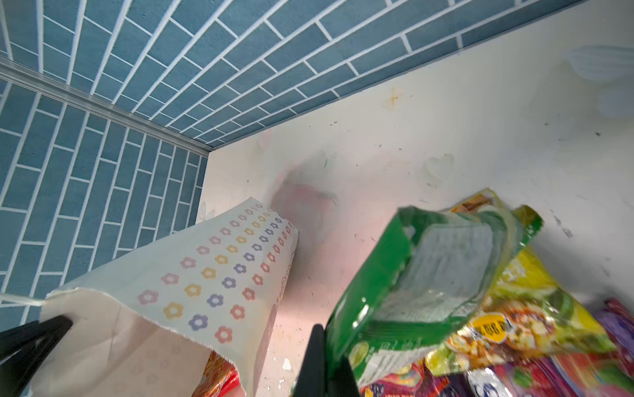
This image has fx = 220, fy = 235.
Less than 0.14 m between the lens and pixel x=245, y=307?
no

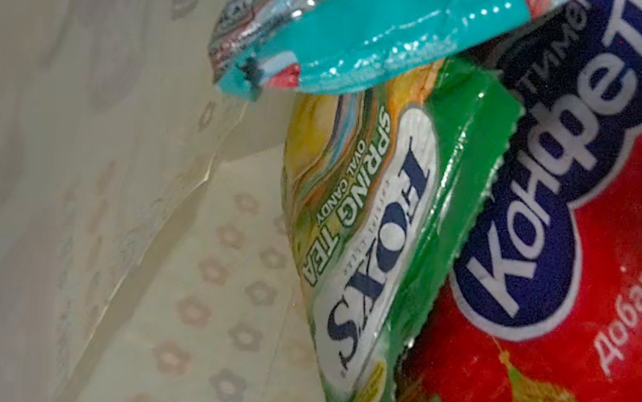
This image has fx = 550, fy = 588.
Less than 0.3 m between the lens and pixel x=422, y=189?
yes

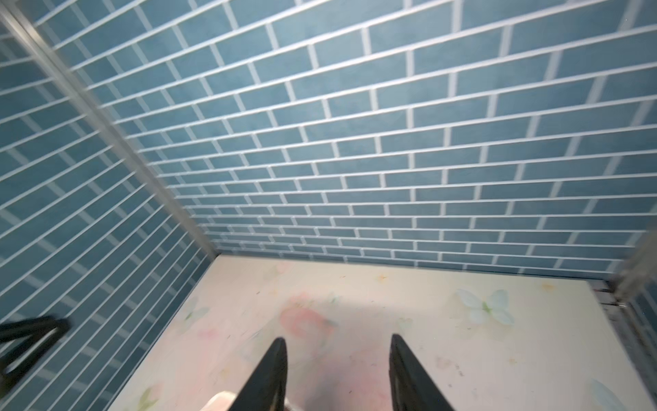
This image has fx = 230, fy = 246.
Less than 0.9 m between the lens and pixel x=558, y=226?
yes

